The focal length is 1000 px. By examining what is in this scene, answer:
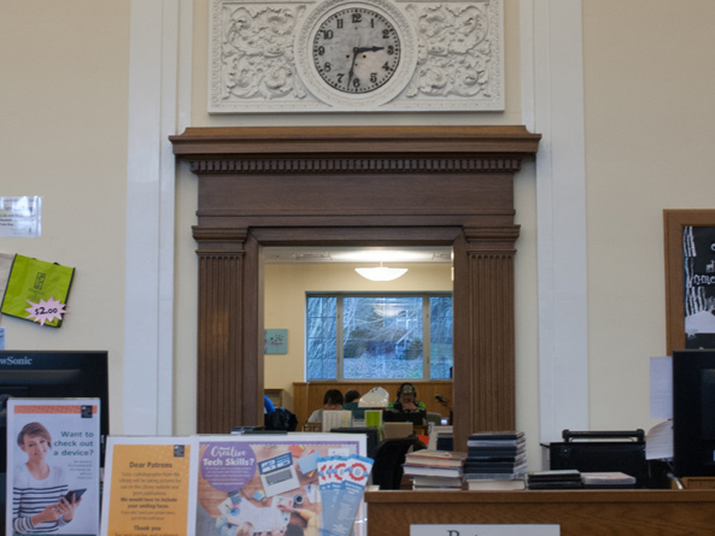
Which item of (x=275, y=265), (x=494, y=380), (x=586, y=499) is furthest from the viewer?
(x=275, y=265)

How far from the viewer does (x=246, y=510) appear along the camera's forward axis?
2511mm

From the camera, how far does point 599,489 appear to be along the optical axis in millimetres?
2490

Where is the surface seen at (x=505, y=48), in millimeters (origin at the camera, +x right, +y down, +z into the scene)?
(758, -1121, 5041)

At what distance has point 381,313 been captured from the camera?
37.0ft

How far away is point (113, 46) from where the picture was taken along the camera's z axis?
5105 millimetres

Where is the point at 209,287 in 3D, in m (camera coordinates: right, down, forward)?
(-0.74, 0.10, 5.01)

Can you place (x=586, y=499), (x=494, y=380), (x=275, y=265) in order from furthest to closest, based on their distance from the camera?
(x=275, y=265)
(x=494, y=380)
(x=586, y=499)

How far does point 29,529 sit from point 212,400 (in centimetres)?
248

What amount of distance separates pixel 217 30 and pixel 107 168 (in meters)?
0.90

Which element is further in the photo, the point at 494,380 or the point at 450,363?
the point at 450,363

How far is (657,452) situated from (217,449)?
134cm

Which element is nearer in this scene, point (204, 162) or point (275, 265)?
point (204, 162)

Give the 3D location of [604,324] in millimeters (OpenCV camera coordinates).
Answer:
(1220, 279, 4917)

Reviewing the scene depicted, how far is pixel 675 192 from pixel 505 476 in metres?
2.69

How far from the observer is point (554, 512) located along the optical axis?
241cm

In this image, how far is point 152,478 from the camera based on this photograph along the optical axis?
8.05 feet

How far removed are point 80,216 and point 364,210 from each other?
144 cm

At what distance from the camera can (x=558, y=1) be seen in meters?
5.00

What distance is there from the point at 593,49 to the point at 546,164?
635 mm

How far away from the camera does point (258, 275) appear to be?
5.12m

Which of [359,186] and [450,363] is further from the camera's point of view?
[450,363]

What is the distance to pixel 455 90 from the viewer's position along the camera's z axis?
16.5 feet
